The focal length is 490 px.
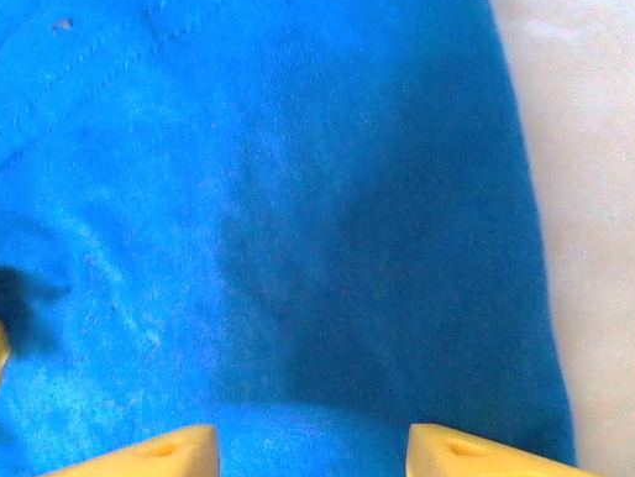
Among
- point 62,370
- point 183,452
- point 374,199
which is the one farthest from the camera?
point 62,370

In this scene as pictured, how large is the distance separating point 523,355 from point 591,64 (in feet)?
0.168

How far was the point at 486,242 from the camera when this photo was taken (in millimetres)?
88

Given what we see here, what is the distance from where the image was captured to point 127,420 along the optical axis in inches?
4.60

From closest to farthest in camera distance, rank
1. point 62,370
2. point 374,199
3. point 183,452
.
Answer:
point 183,452, point 374,199, point 62,370

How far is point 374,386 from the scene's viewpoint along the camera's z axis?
0.313ft

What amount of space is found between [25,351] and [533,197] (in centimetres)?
13.4

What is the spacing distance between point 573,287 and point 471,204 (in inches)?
0.91

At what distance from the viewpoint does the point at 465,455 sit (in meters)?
0.077

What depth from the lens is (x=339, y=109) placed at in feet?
0.325

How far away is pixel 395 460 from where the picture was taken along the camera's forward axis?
9.5 cm

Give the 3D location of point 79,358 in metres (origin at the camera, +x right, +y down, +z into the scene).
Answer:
(-0.061, 0.031, 0.121)

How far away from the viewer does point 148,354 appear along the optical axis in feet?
0.367

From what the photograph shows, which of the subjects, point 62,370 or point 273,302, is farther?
point 62,370

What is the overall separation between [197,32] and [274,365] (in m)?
0.072

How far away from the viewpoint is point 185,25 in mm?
105

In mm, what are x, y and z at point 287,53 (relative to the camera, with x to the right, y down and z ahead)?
(-6, -38, 101)

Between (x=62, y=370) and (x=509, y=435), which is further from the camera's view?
(x=62, y=370)

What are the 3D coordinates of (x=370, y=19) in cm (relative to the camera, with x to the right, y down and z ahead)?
(1.0, -4.3, 9.7)

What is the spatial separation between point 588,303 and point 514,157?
0.029 metres

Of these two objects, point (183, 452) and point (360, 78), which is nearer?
point (183, 452)

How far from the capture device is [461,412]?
9.0 cm

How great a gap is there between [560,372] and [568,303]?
0.013m
